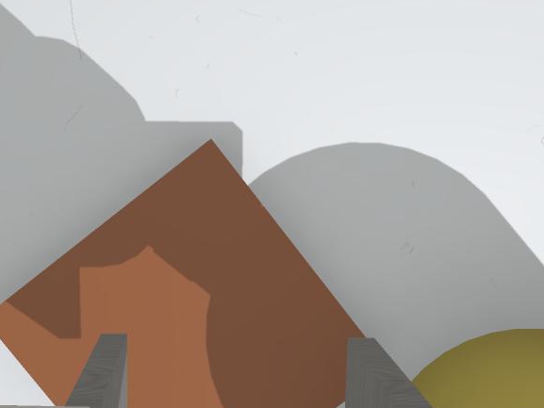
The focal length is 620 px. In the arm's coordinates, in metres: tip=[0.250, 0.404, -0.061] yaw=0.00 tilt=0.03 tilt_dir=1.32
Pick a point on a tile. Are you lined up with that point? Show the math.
Tile: at (189, 312)
Spot straight below the gripper: (229, 344)
Error right in the picture ≈ -0.011 m
Error up in the picture ≈ 0.009 m
Picture right, in the arm's axes = (cos(yaw), sin(yaw)) = (cos(0.00), sin(0.00)) = (1.000, 0.000)
Picture up, in the arm's axes = (-sin(yaw), cos(yaw)) = (0.000, 1.000)
Move = error right * picture right + error up * picture up = -0.011 * (1.000, 0.000) + 0.009 * (0.000, 1.000) = (-0.011, 0.009) m
Target = tip + move = (0.250, 0.404) + (-0.011, 0.009) = (0.239, 0.413) m
Distance to move = sqrt((-0.011)^2 + 0.009^2) = 0.014 m
Lined up (within 0.02 m)? 0.014 < 0.02, so yes
